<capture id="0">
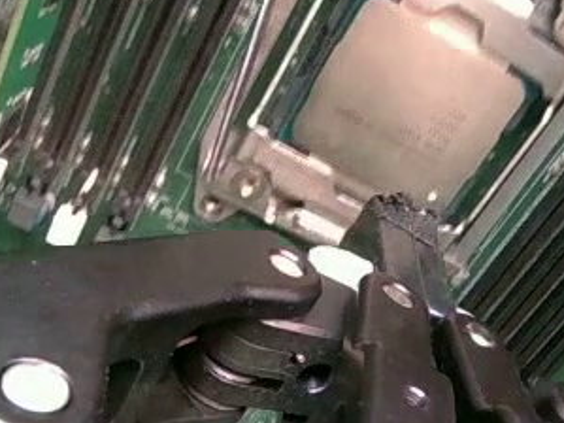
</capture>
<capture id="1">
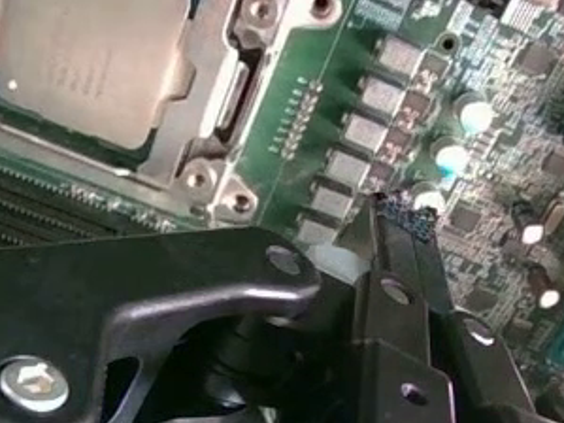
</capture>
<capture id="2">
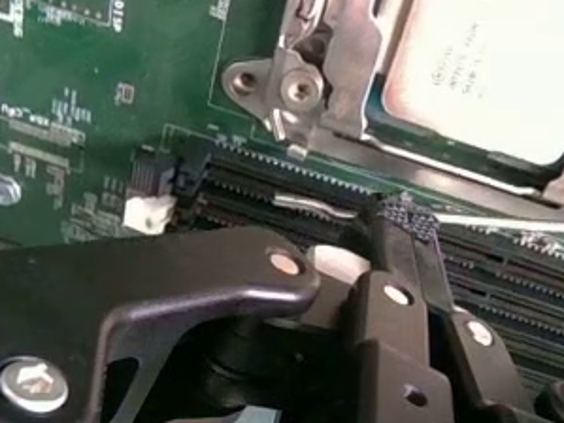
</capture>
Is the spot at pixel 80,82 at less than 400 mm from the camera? Yes.
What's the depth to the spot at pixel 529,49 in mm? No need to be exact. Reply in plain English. From where the picture was taken, the spot at pixel 529,49 is about 139 mm away.
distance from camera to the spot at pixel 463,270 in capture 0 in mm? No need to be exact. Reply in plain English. From the look of it, the spot at pixel 463,270 in capture 0 is 196 mm from the camera.
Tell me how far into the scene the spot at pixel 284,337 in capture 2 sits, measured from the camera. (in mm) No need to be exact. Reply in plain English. The spot at pixel 284,337 in capture 2 has a depth from the camera of 109 mm.
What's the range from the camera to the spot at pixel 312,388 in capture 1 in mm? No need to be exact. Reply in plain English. The z-distance from the camera to the spot at pixel 312,388 in capture 1 is 111 mm.
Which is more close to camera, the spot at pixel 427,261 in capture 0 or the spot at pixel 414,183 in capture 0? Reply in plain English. Depth-wise, of the spot at pixel 427,261 in capture 0 and the spot at pixel 414,183 in capture 0, the nearer is the spot at pixel 427,261 in capture 0.
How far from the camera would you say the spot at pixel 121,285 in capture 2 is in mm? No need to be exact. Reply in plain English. The estimated depth of the spot at pixel 121,285 in capture 2 from the camera is 92 mm.
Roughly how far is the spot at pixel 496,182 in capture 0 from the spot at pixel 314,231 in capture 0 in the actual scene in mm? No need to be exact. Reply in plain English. Measured in 3D, the distance from the spot at pixel 496,182 in capture 0 to the spot at pixel 314,231 in capture 0 is 47 mm.
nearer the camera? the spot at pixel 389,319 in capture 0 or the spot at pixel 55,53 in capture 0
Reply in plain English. Checking the spot at pixel 389,319 in capture 0 against the spot at pixel 55,53 in capture 0, the one with less depth is the spot at pixel 389,319 in capture 0.
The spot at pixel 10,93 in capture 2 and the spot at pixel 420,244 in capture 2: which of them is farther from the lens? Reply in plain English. Of the spot at pixel 10,93 in capture 2 and the spot at pixel 420,244 in capture 2, the one farther from the camera is the spot at pixel 10,93 in capture 2.
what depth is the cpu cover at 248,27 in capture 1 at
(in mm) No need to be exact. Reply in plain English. Seen from the camera, the cpu cover at 248,27 in capture 1 lies at a depth of 183 mm.
